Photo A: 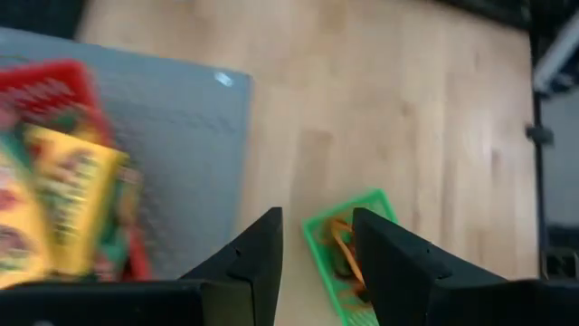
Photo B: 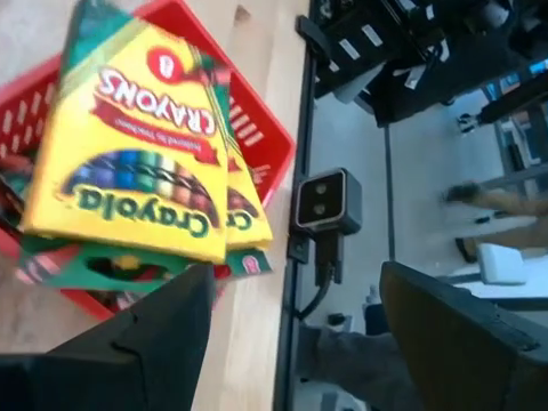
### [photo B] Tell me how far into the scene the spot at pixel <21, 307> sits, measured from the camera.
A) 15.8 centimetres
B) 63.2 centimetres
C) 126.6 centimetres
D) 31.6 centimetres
A

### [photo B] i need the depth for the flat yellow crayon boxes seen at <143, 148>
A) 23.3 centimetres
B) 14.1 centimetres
B

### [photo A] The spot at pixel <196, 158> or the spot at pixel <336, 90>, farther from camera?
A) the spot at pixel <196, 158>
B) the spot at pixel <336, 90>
B

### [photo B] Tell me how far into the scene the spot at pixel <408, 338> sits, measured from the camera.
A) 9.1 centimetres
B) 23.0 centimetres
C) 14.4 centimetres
A

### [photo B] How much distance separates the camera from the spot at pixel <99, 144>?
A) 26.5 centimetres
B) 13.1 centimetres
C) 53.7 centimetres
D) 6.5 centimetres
B

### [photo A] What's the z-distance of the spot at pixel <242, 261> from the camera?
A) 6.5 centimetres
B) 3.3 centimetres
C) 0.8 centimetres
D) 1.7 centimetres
A

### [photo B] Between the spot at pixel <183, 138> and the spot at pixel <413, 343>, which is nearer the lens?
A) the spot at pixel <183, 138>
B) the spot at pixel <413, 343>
B

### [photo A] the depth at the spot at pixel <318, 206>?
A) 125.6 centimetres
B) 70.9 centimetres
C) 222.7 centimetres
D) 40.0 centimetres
D

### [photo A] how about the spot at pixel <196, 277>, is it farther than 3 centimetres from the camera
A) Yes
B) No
A

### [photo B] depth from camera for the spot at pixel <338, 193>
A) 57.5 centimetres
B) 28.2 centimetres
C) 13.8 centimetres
B

